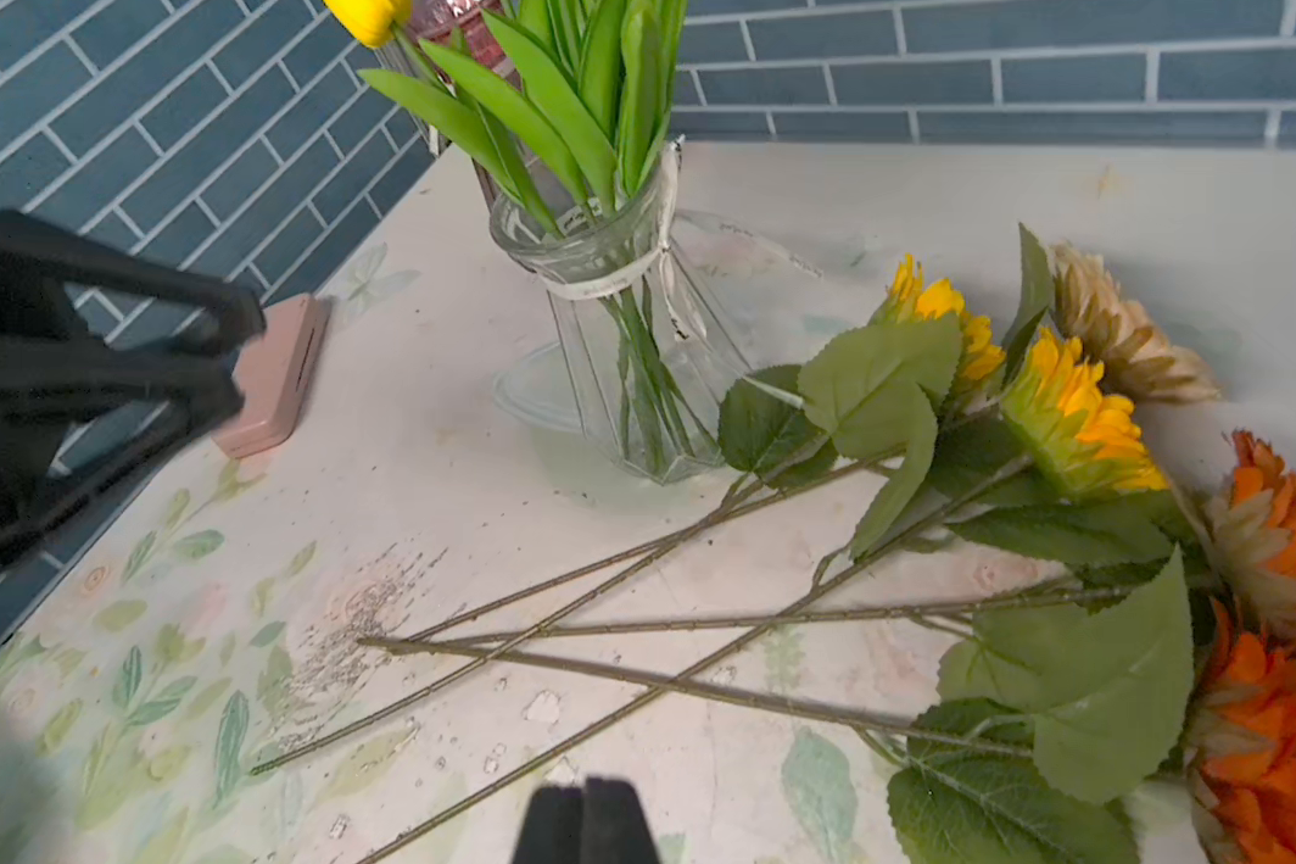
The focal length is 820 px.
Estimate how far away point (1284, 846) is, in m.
0.248
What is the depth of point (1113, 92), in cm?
53.8
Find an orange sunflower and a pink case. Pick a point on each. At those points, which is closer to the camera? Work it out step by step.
Orange sunflower: pixel (1286, 567), depth ≈ 28.9 cm
Pink case: pixel (296, 317), depth ≈ 76.0 cm
Depths: 28.9 < 76.0
Closer to the camera: orange sunflower
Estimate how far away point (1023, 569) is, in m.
0.389
